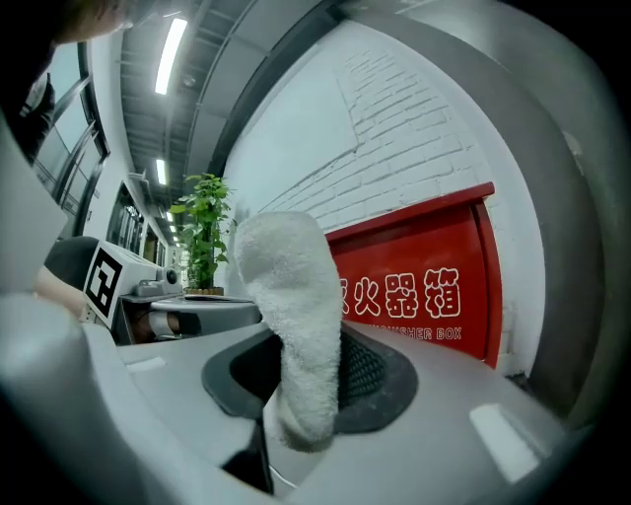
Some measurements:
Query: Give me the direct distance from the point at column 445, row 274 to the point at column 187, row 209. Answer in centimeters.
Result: 181 cm.
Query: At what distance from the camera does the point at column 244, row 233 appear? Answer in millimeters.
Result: 88 mm.
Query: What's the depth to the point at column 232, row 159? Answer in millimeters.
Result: 2416 mm.
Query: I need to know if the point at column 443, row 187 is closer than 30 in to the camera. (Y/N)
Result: Y.
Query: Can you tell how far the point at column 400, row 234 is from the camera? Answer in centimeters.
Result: 22 cm.
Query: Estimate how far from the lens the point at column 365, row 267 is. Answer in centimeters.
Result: 25 cm.
